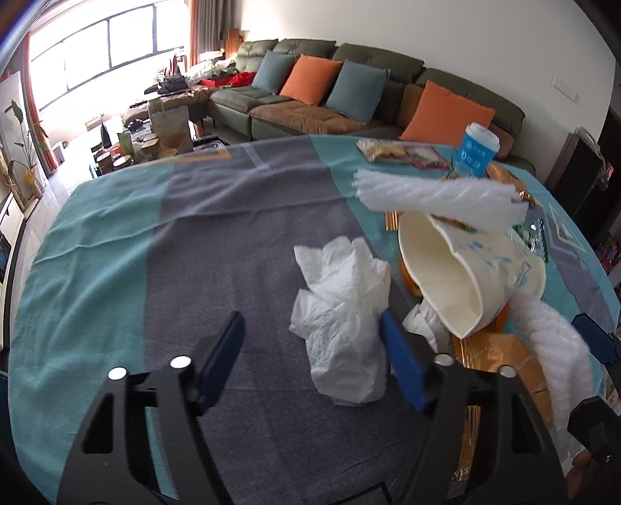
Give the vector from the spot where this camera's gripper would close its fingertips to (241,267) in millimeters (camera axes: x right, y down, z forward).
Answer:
(-46, -25, 20)

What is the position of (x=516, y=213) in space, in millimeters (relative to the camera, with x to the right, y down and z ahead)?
(105, -20, 88)

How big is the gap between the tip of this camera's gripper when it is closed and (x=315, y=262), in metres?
0.03

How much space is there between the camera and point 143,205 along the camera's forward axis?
0.18 metres

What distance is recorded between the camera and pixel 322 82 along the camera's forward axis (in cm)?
136.3

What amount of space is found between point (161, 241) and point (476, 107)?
4.428ft

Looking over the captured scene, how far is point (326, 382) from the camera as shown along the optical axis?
0.10 meters

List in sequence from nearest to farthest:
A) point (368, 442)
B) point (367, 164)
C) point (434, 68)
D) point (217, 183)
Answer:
point (368, 442), point (217, 183), point (367, 164), point (434, 68)

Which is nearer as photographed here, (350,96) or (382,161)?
(382,161)

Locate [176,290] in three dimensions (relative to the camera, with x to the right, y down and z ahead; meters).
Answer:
(-0.086, 0.025, 0.133)

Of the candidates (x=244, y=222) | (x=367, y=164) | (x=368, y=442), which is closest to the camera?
(x=368, y=442)

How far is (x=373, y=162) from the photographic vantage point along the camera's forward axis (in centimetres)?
26.2

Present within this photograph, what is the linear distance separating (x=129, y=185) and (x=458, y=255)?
298 millimetres

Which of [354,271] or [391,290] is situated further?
[391,290]

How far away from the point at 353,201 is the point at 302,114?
4.412ft

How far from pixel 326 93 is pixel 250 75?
1010 millimetres

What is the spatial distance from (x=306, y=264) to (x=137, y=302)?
11.5 centimetres

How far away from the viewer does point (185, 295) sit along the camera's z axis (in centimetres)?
13.1

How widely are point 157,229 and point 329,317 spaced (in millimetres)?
149

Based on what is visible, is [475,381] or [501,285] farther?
[501,285]

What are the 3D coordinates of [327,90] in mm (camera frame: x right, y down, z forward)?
(105, -1123, 1395)

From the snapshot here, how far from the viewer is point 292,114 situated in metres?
1.22

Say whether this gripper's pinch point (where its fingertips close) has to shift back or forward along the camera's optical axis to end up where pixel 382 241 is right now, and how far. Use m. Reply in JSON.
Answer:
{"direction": "forward", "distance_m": 0.049}

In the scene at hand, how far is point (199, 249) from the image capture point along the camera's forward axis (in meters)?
0.15

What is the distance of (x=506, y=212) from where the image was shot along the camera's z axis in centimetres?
9.2

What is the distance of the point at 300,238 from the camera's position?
172 millimetres

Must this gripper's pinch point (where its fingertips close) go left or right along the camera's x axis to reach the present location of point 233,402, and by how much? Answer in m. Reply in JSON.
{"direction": "left", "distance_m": 0.039}
